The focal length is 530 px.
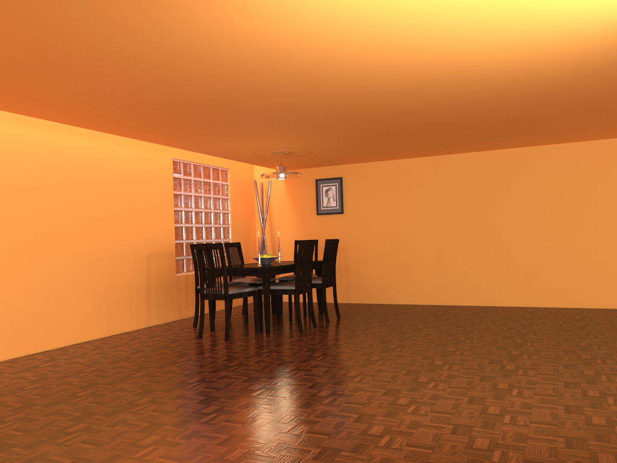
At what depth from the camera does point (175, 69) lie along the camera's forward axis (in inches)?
110

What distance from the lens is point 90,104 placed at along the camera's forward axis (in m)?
3.42

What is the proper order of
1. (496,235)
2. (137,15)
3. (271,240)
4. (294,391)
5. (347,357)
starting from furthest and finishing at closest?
1. (271,240)
2. (496,235)
3. (347,357)
4. (294,391)
5. (137,15)

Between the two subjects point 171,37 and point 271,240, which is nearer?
point 171,37

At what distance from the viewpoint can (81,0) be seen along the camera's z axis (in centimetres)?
198

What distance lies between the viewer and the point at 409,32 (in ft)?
7.87

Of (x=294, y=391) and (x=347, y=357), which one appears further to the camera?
(x=347, y=357)

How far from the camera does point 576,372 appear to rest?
3013mm

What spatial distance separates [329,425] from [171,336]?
8.88 feet

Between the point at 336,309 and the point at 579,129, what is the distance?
282 cm

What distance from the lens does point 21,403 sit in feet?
9.18

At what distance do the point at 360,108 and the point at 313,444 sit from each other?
242 centimetres

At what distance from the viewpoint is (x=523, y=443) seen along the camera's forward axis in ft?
6.67

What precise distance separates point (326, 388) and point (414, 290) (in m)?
3.57

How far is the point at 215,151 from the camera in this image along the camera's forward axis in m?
5.31

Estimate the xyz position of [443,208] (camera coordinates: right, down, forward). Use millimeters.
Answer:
(1547, -265, 6111)

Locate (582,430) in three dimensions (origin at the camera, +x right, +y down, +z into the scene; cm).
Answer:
(110, 80, 214)

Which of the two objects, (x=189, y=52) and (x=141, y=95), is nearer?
(x=189, y=52)

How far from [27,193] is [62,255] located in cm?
58

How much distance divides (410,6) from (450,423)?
173 centimetres

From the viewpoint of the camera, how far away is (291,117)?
3.98m

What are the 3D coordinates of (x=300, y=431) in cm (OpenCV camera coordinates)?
(-3, 84, 224)

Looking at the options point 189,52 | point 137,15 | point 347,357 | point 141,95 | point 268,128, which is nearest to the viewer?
point 137,15
